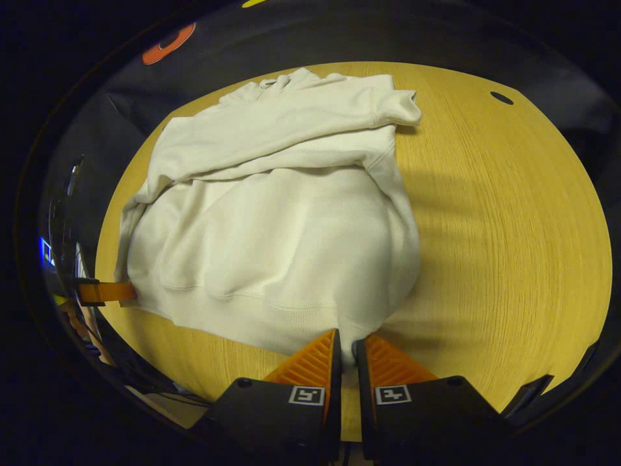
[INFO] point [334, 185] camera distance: 7.3in.
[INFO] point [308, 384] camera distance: 2.9in.
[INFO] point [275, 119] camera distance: 10.0in.
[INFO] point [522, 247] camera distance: 4.9in.
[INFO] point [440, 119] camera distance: 8.0in.
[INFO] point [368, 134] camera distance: 7.5in.
